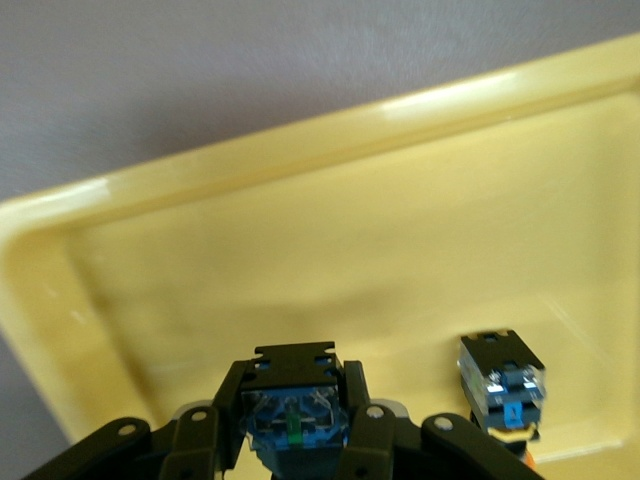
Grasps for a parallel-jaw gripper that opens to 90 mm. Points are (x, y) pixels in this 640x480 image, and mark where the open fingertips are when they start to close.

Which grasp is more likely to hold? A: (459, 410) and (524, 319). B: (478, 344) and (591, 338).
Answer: A

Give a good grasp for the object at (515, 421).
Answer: [[429, 378], [553, 362]]

